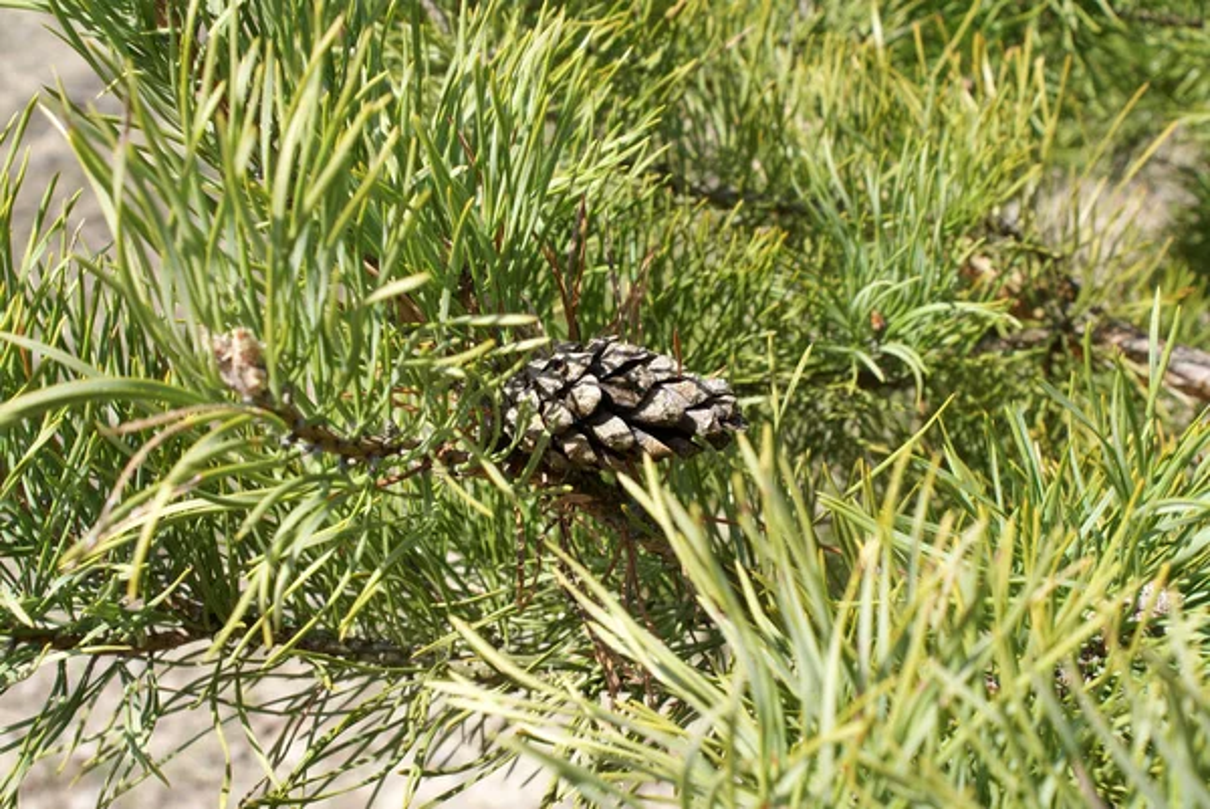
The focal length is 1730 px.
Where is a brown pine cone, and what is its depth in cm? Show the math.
Pixel: (616, 406)
Endpoints: (505, 402), (739, 412)
Size in pixels = √((739 − 505)² + (412 − 402)²) = 234 px
Actual size ≈ 4.6 cm
Depth = focal length × actual size ÷ size in pixels = 1730 × 4.6 ÷ 234 = 34.0 cm
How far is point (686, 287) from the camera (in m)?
0.448
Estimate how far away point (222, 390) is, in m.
0.301
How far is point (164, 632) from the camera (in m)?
0.390
